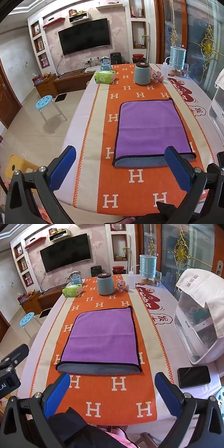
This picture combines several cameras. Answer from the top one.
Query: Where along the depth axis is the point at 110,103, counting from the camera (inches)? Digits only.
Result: 22.4
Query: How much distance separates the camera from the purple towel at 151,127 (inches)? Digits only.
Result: 16.0
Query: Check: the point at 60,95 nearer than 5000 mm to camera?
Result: Yes
